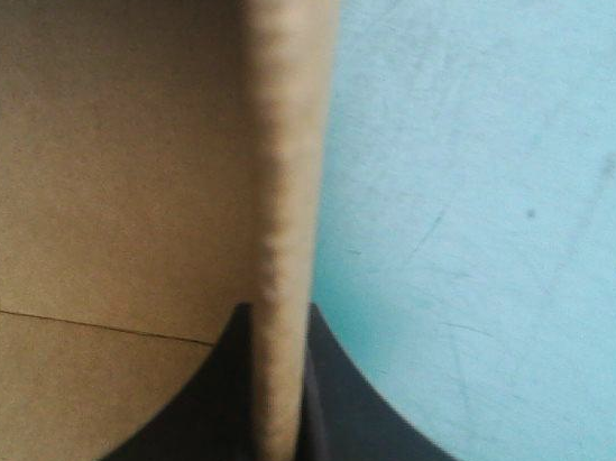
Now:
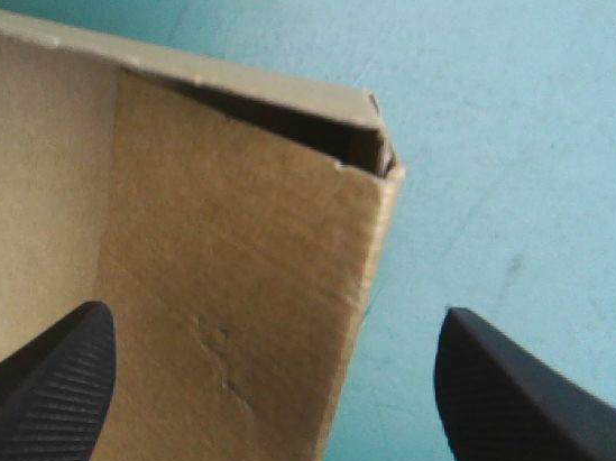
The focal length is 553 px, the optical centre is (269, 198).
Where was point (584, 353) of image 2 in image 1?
out of view
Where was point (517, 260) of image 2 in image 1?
[612, 161]
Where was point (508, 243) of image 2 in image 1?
[601, 142]
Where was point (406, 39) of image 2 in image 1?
out of view
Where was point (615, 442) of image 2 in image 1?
on the gripper
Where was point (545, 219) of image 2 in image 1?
out of view
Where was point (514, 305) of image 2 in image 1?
[609, 212]
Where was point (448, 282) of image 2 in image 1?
[531, 184]
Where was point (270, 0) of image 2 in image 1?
out of view
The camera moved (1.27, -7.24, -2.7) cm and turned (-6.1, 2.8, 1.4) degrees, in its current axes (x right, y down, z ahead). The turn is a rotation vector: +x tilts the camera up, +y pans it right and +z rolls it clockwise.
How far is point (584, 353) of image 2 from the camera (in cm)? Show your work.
In image 1: out of view, so can't triangulate
Estimated depth ≈ 26.1 cm
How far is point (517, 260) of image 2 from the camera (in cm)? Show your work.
In image 1: (612, 161)
Lens distortion: small
Corrected for the turn = (612, 161) rotated by (6.1, -2.8, -1.4) degrees = (578, 95)
Disparity in y = 95 − 260 = -165 px
Pixels from centre = 95 − 198 = -103 px
Depth = (focal length × move down − pixels from centre × move ahead) ÷ disparity = (553 × (-7.24) − (-103) × (-2.7)) ÷ (-165) = (-4003.72 − 278.1) ÷ (-165) = -4281.82 ÷ (-165) = 26.0 cm
